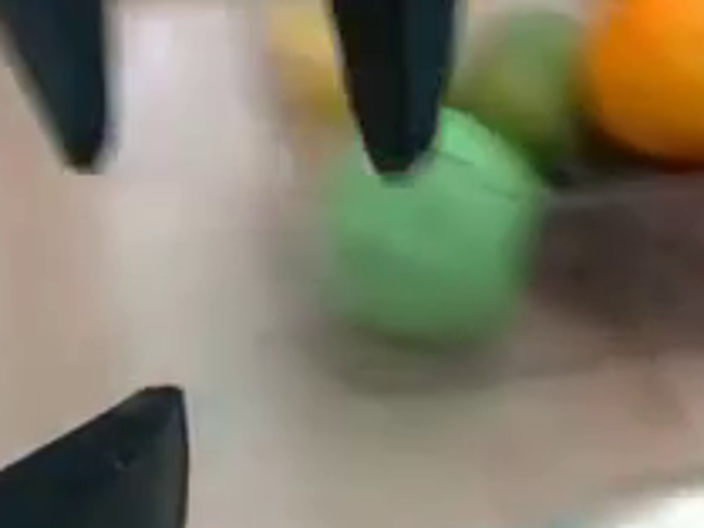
Question: Find which of the spot at x=72, y=506 and the spot at x=230, y=462 lies farther from the camera.
Answer: The spot at x=230, y=462

Question: Find which of the spot at x=230, y=469 and the spot at x=207, y=264 lies farther from the camera.
Answer: The spot at x=207, y=264

Question: What's the camera's distance to the spot at x=476, y=348?
Answer: Approximately 38.8 cm

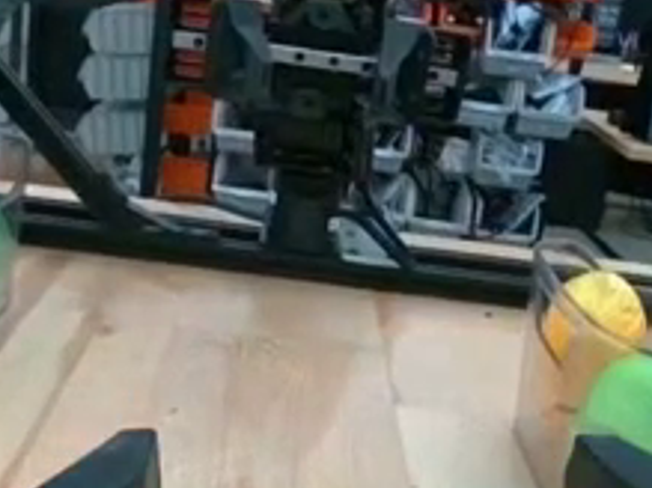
Question: Find which of the spot at x=147, y=147 and the spot at x=19, y=260 lies farther from the camera.
Answer: The spot at x=147, y=147

Question: Find which of the spot at x=299, y=424 and the spot at x=352, y=358 lies farther from the camera.
Answer: The spot at x=352, y=358

Question: What's the camera's distance to the spot at x=418, y=156?
Answer: Approximately 246.9 cm

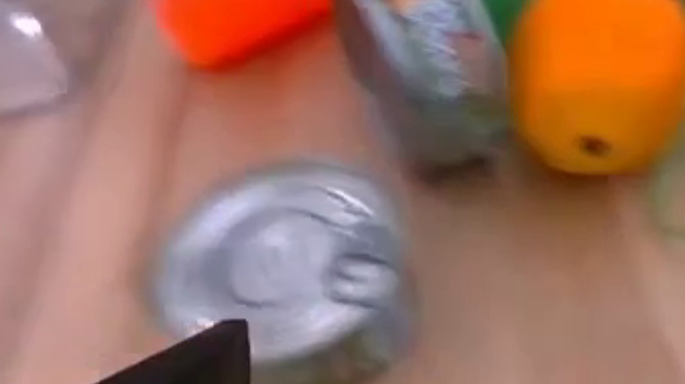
Question: Find which of the spot at x=285, y=252 and the spot at x=147, y=330 lies farther from the camera.
Answer: The spot at x=147, y=330

Question: Find which of the spot at x=417, y=340 and the spot at x=5, y=88 lies farther from the camera.
Answer: The spot at x=5, y=88

Question: What's the camera's distance to the spot at x=118, y=269?
Answer: Approximately 27.9 cm

